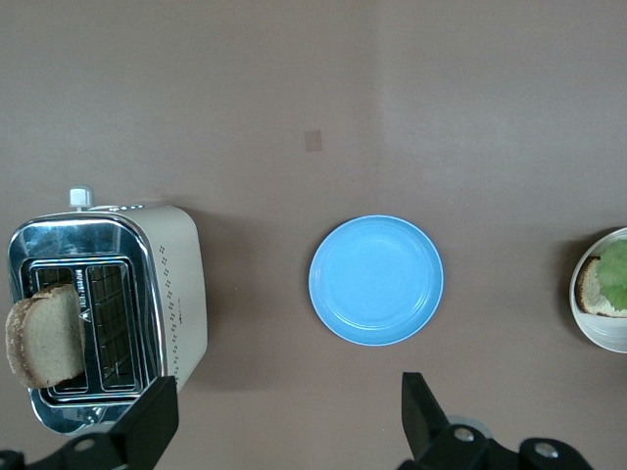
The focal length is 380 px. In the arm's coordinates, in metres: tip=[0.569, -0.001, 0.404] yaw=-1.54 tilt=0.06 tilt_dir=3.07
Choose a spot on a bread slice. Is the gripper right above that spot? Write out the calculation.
Bread slice: pixel (44, 323)
Where the gripper would land: (311, 238)
Offset right in the picture: about -0.266 m
Offset up in the picture: about -0.051 m
Picture right, in the arm's axes = (cos(yaw), sin(yaw)) = (cos(-1.54), sin(-1.54)) = (0.031, -1.000)
Picture up, in the arm's axes = (-sin(yaw), cos(yaw)) = (1.000, 0.031)
Move = offset right * picture right + offset up * picture up = -0.266 * (0.031, -1.000) + (-0.051) * (1.000, 0.031) = (-0.059, 0.264) m
New position = tip + move = (0.569, -0.001) + (-0.059, 0.264) = (0.510, 0.263) m
Length of the move = sqrt((-0.059)^2 + 0.264^2) = 0.271 m
Lined up (within 0.02 m)? 0.271 >= 0.02, so no
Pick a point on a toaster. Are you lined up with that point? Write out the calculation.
Toaster: pixel (129, 258)
Where the gripper would land: (311, 238)
Offset right in the picture: about -0.185 m
Offset up in the picture: about 0.010 m (as if seen from straight overhead; perspective puts the point's pixel below the landing spot)
Picture right, in the arm's axes = (cos(yaw), sin(yaw)) = (cos(-1.54), sin(-1.54)) = (0.031, -1.000)
Picture up, in the arm's axes = (-sin(yaw), cos(yaw)) = (1.000, 0.031)
Move = offset right * picture right + offset up * picture up = -0.185 * (0.031, -1.000) + 0.010 * (1.000, 0.031) = (0.004, 0.185) m
New position = tip + move = (0.569, -0.001) + (0.004, 0.185) = (0.573, 0.184) m
Length of the move = sqrt(0.004^2 + 0.185^2) = 0.185 m
Lined up (within 0.02 m)? 0.185 >= 0.02, so no
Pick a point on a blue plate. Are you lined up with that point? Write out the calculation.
Blue plate: pixel (375, 273)
Where the gripper would land: (311, 238)
Offset right in the picture: about 0.095 m
Offset up in the picture: about -0.054 m
Picture right, in the arm's axes = (cos(yaw), sin(yaw)) = (cos(-1.54), sin(-1.54)) = (0.031, -1.000)
Picture up, in the arm's axes = (-sin(yaw), cos(yaw)) = (1.000, 0.031)
Move = offset right * picture right + offset up * picture up = 0.095 * (0.031, -1.000) + (-0.054) * (1.000, 0.031) = (-0.051, -0.097) m
New position = tip + move = (0.569, -0.001) + (-0.051, -0.097) = (0.518, -0.098) m
Length of the move = sqrt((-0.051)^2 + (-0.097)^2) = 0.110 m
Lined up (within 0.02 m)? 0.110 >= 0.02, so no
